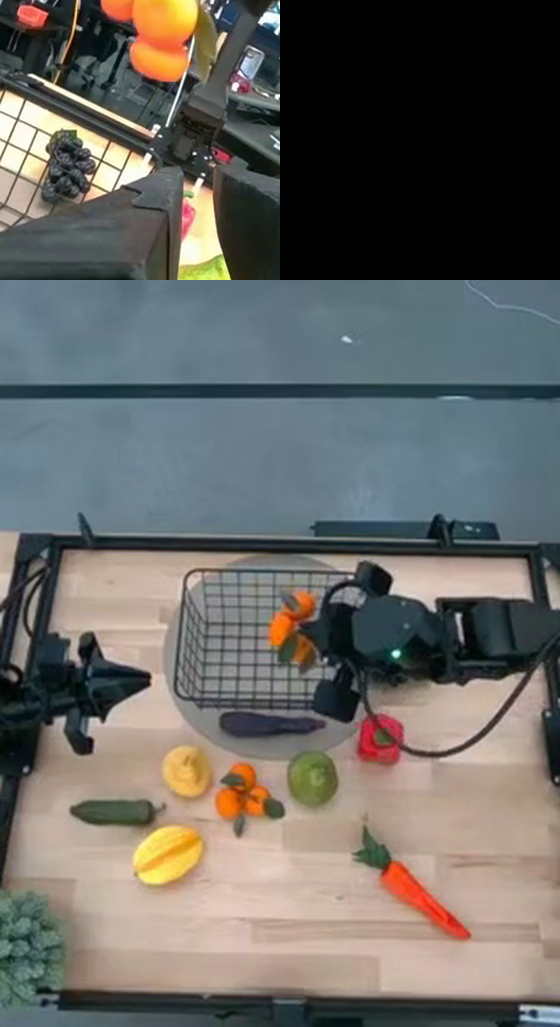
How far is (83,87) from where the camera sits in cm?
309.7

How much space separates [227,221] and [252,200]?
12 mm

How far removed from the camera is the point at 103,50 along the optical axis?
3058 millimetres

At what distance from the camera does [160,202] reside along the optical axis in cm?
7.1

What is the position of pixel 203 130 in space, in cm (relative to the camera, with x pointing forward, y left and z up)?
(69.2, -11.2, 1.8)

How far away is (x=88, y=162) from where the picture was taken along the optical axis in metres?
0.49

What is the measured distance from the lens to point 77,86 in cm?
307.5

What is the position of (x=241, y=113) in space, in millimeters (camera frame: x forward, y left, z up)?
(1019, -265, 70)

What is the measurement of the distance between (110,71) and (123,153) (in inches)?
98.84

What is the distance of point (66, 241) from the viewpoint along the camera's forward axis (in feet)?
0.15

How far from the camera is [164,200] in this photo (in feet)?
0.24

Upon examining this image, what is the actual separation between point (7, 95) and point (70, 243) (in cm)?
69.6

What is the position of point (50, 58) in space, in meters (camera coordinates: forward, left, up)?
(1.900, 0.425, 0.393)

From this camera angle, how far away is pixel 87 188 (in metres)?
0.48

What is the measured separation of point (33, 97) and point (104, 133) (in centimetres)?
14.3

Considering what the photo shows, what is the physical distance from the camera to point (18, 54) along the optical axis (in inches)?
68.01
